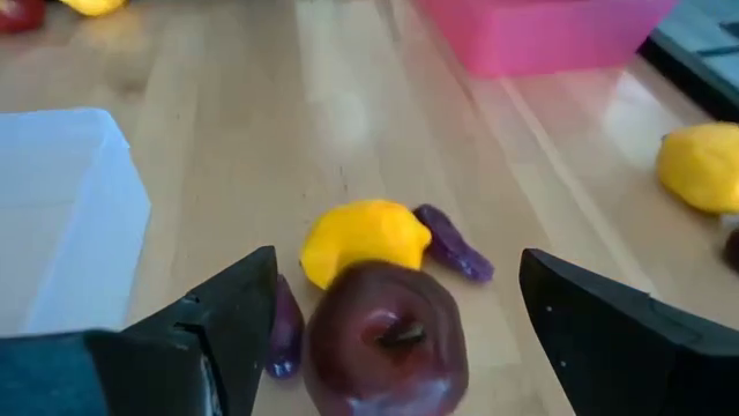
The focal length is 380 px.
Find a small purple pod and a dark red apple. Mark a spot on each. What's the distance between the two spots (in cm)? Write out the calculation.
Small purple pod: at (450, 250), depth ≈ 21.7 cm
Dark red apple: at (386, 369), depth ≈ 12.8 cm
Offset across the image ≈ 5.1 cm
Depth offset = 21.7 - 12.8 = 8.9 cm
Distance = √(offset across the image² + depth offset²) = √(5.1² + 8.9²) = 10.3 cm
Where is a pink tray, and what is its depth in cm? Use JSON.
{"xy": [514, 36], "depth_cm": 31.6}
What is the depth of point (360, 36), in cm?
39.8
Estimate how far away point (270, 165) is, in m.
0.28
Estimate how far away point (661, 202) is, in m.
0.26
